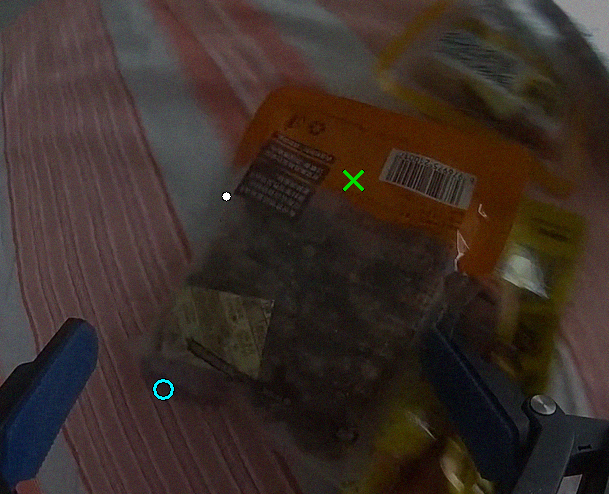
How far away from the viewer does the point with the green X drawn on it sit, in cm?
13 cm.

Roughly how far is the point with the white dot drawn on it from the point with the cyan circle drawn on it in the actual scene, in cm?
8 cm.

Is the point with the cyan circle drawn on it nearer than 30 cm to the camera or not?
Yes.

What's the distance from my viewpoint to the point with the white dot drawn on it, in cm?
15 cm.

